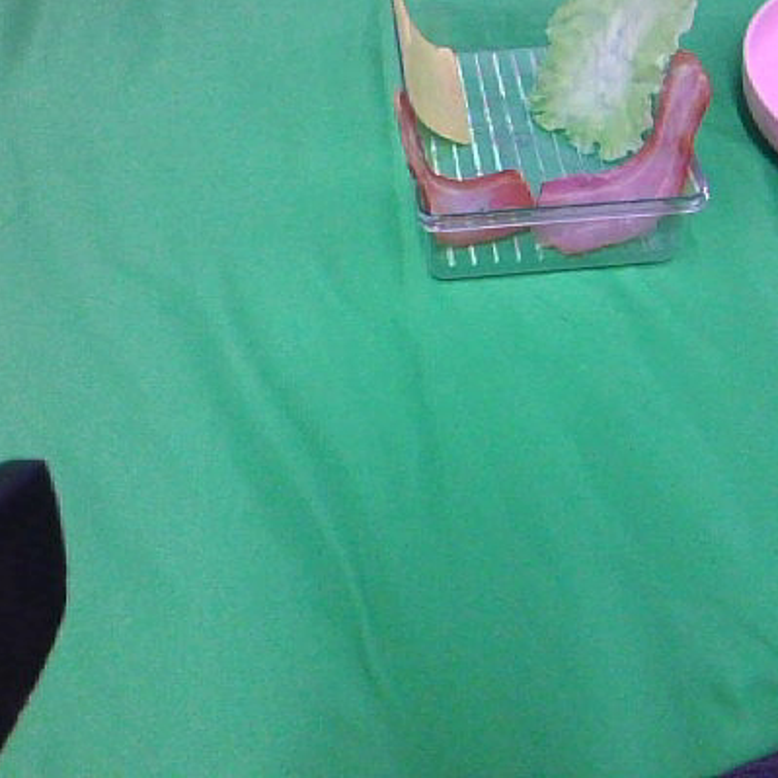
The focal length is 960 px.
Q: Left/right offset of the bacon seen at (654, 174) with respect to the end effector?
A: 0.106m right
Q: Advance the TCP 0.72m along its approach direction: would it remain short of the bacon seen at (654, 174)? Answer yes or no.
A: no
